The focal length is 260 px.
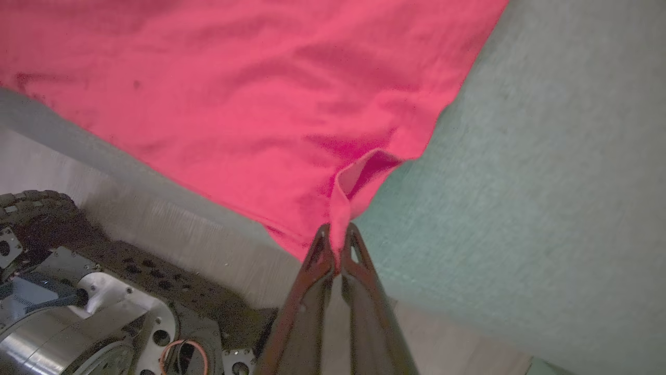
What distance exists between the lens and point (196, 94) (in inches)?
5.63

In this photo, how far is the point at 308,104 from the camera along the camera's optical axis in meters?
0.14

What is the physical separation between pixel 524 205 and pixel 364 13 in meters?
0.14

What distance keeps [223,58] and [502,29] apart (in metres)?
0.15

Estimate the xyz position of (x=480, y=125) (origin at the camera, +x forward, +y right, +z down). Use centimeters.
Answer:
(14.0, 8.1, -4.6)

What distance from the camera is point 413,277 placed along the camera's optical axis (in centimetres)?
16.8

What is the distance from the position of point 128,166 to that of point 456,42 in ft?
0.77

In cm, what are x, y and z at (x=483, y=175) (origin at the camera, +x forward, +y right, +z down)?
(14.4, 8.5, -1.9)

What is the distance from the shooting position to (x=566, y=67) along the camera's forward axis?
0.433 feet

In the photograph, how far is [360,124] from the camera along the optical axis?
13.0cm

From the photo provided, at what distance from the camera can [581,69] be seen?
13.1 cm

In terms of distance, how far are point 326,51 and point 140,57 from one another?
0.11 meters

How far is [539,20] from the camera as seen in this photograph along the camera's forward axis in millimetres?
131

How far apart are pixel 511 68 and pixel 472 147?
46mm

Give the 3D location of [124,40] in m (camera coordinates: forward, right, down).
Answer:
(0.145, -0.123, -0.099)

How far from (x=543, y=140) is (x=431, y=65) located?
0.245 feet

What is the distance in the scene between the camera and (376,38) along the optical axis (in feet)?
0.42

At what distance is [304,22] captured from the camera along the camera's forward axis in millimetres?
131
